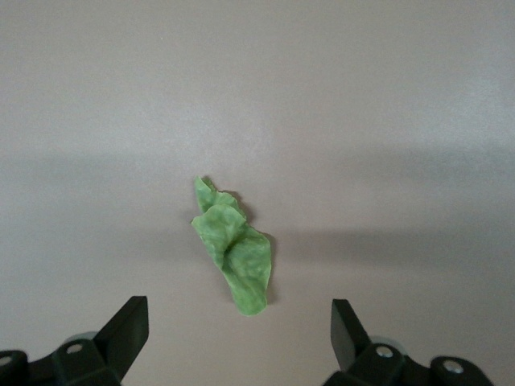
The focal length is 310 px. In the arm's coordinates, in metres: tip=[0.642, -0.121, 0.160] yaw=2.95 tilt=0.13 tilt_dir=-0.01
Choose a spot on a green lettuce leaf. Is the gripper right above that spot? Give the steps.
Green lettuce leaf: pixel (240, 251)
Spot straight below the gripper: (270, 239)
Error right in the image ≈ -0.028 m
Error up in the image ≈ -0.007 m
Image right, in the arm's axes = (cos(yaw), sin(yaw)) = (cos(2.95), sin(2.95)) = (-0.982, 0.190)
Image up, in the arm's axes = (-sin(yaw), cos(yaw)) = (-0.190, -0.982)
Move = error right · image right + error up · image up = -0.028 · (-0.982, 0.190) + (-0.007) · (-0.190, -0.982) = (0.029, 0.002) m
Target = tip + move = (0.642, -0.121) + (0.029, 0.002) = (0.671, -0.119) m
Length of the move = √(0.029² + 0.002²) = 0.029 m
Lined up (within 0.02 m)? 0.029 ≥ 0.02, so no
